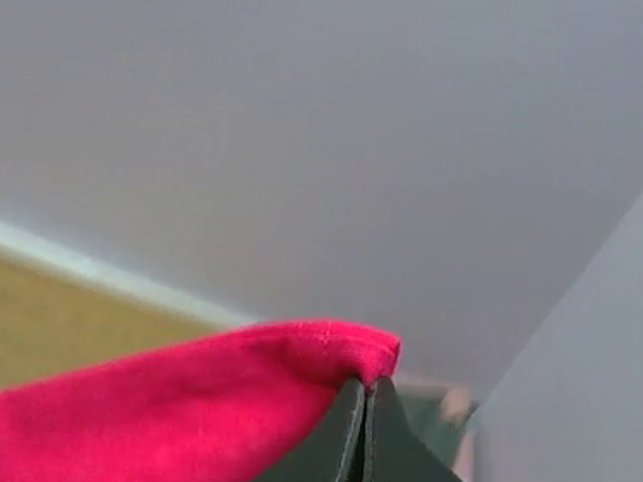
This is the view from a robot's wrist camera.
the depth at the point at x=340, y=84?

around 697 millimeters

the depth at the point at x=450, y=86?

around 675 millimeters

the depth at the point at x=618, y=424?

around 575 millimeters

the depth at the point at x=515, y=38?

around 635 millimeters

